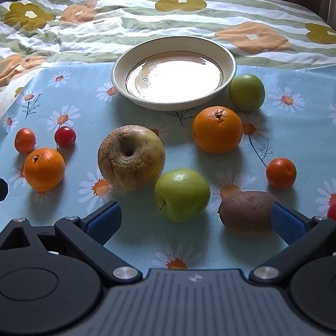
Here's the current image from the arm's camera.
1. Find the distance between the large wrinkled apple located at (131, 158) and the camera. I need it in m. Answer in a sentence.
The distance between the lens and the large wrinkled apple located at (131, 158) is 0.233 m.
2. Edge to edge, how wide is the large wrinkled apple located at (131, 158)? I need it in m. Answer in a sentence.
The real-world width of the large wrinkled apple located at (131, 158) is close to 0.072 m.
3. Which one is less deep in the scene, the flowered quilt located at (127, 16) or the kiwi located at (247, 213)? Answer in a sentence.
Of the flowered quilt located at (127, 16) and the kiwi located at (247, 213), the lower depth value goes to the kiwi.
